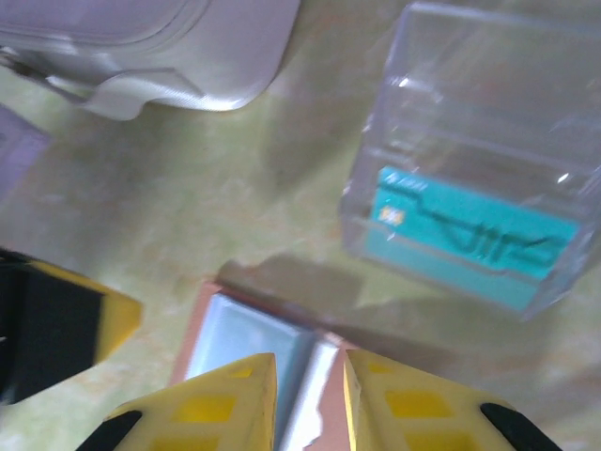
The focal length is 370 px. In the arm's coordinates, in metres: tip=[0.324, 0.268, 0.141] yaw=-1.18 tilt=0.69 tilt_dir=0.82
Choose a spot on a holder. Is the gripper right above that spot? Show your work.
Holder: pixel (239, 334)
Going straight down, the gripper lands at: (380, 326)
Gap right in the picture ≈ -0.083 m
Gap up in the picture ≈ -0.004 m
Picture right, in the arm's axes = (cos(yaw), sin(yaw)) = (cos(-1.18), sin(-1.18)) = (0.381, -0.925)
Picture up, in the arm's axes = (-sin(yaw), cos(yaw)) = (0.925, 0.381)
Move = gap right · picture right + gap up · picture up = -0.083 · (0.381, -0.925) + (-0.004) · (0.925, 0.381) = (-0.035, 0.075) m
Target = tip + move = (0.324, 0.268) + (-0.035, 0.075) = (0.289, 0.343) m
Length of the move = √((-0.035)² + 0.075²) = 0.083 m
Lined up (within 0.02 m)? 0.083 ≥ 0.02, so no
